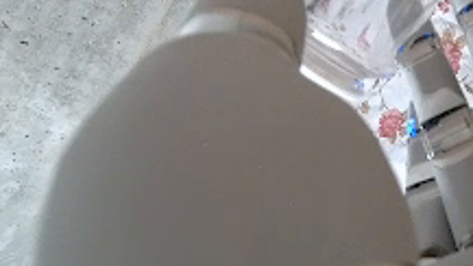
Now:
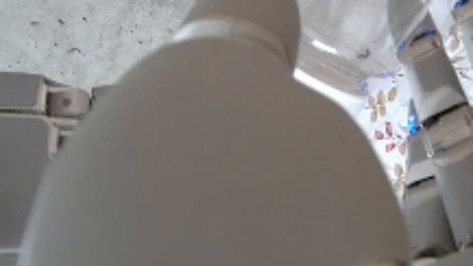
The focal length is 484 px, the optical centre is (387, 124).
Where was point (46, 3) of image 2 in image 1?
out of view
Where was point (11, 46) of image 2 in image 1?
out of view
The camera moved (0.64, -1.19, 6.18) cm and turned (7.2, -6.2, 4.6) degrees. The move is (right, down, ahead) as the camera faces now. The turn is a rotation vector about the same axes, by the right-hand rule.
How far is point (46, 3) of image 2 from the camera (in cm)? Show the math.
In image 1: out of view, so can't triangulate
Depth ~ 63.6 cm
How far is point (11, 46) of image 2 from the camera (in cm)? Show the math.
In image 1: out of view, so can't triangulate
Depth ~ 63.9 cm
